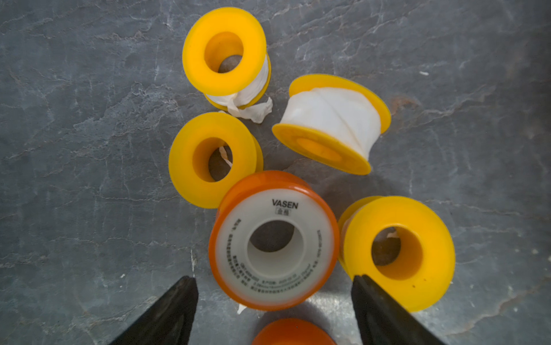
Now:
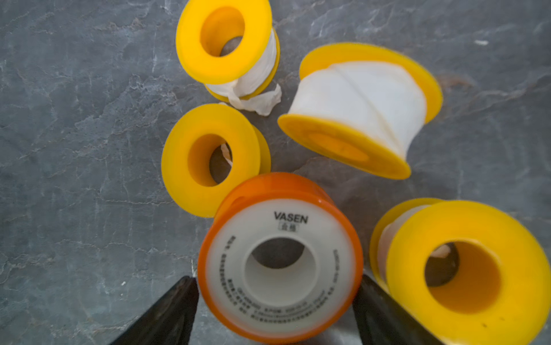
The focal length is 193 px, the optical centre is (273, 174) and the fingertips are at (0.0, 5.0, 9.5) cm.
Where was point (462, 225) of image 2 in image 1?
[396, 214]
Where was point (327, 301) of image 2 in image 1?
[312, 273]
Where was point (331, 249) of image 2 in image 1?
[316, 230]
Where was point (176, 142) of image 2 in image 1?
[182, 144]
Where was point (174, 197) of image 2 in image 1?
[180, 192]
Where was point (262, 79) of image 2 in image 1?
[256, 92]
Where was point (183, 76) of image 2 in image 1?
[184, 85]
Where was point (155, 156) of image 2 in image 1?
[156, 157]
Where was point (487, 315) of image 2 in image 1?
[415, 278]
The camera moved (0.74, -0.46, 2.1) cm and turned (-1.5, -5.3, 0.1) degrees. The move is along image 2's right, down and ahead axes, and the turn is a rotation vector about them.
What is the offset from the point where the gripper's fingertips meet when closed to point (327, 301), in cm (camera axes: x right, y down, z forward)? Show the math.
Same point in image 1: (312, 273)
Lens distortion: small
Without the rotation = (312, 273) rotated by (1.5, 5.3, -0.1) degrees = (331, 269)
Shift in y = 269 - 301 = -32 px
Pixels from centre = 269 - 174 = 95 px
Depth = (focal length × move down - pixels from centre × move ahead) / shift = (193 × (-0.46) - 95 × 2.1) / (-32) = (-88.78 - 199.5) / (-32) = -288.28 / (-32) = 9.0 cm
Right of the camera ≈ 2.5 cm
Down from the camera ≈ 5.6 cm
Offset = (right, down, depth) - fingertips = (2.5, 5.6, 9.0) - (0.0, 5.0, 9.5) = (2.5, 0.6, -0.5) cm
Is that point where the fingertips would close? maybe
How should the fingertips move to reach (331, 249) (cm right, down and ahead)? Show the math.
Same point in image 1: (316, 230)
Lens distortion: small
Without the rotation = (316, 230) rotated by (1.5, 5.3, -0.1) degrees = (335, 226)
Shift in y = 226 - 249 = -23 px
Pixels from centre = 226 - 174 = 52 px
Depth = (focal length × move down - pixels from centre × move ahead) / shift = (193 × (-0.46) - 52 × 2.1) / (-23) = (-88.78 - 109.2) / (-23) = -197.98 / (-23) = 8.6 cm
Right of the camera ≈ 2.6 cm
Down from the camera ≈ 3.1 cm
Offset = (right, down, depth) - fingertips = (2.6, 3.1, 8.6) - (0.0, 5.0, 9.5) = (2.6, -1.9, -0.9) cm
Is that point where the fingertips would close? no
